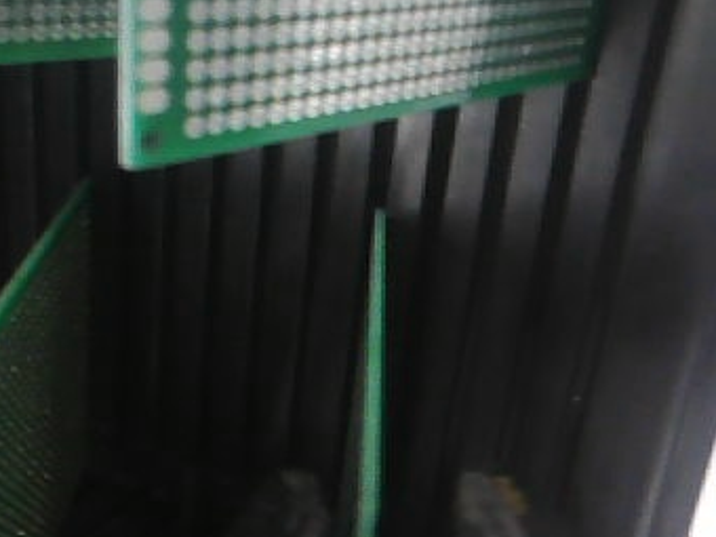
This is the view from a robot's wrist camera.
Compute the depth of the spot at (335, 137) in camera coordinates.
6.5 in.

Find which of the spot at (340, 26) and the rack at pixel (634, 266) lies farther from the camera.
The rack at pixel (634, 266).

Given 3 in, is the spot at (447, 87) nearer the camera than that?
No.

